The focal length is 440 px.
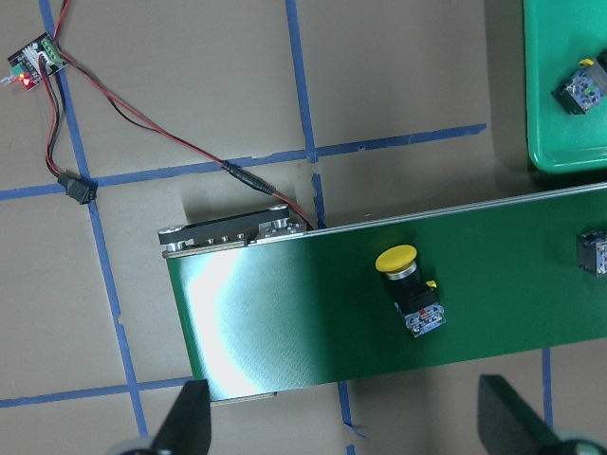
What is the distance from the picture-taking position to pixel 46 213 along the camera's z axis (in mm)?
470

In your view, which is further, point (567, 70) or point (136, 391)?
point (136, 391)

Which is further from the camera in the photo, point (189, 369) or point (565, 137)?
point (189, 369)

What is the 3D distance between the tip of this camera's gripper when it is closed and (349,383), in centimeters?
37.3

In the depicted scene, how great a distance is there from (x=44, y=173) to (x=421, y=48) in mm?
411

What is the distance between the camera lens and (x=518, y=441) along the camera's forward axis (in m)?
0.117

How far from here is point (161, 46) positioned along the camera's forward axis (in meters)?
0.439

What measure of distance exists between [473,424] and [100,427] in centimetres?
44.4

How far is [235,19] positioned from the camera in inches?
17.13

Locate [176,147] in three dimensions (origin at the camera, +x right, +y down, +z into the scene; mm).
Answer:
(-135, -85, 459)

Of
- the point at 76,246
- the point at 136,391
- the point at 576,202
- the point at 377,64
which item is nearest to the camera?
the point at 576,202

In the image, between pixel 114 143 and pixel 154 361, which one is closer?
pixel 114 143

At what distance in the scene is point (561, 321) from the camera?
0.422 metres

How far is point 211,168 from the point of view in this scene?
1.517 ft

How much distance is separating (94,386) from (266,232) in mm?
286

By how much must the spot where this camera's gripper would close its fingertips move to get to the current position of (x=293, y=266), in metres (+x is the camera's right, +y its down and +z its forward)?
(-0.024, -0.023, 0.248)

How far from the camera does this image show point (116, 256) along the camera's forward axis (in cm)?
48.0

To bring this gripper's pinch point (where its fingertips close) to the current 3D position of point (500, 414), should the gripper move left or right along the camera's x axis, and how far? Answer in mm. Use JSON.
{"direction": "right", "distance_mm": 44}

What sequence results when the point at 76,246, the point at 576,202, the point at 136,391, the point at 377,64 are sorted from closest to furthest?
the point at 576,202 < the point at 377,64 < the point at 76,246 < the point at 136,391

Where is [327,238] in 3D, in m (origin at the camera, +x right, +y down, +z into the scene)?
(0.020, 0.008, 0.404)

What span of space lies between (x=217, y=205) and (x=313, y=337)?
0.172 metres

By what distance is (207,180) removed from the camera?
0.465 metres

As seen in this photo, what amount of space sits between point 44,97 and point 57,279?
7.62 inches

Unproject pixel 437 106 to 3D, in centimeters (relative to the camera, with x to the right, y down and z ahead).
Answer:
(13.6, -12.7, 45.4)

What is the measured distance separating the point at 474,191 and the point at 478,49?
0.470 feet

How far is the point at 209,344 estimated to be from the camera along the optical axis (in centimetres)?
42.0

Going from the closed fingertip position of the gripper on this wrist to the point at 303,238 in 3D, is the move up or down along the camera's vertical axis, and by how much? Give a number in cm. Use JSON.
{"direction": "up", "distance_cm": 4.9}
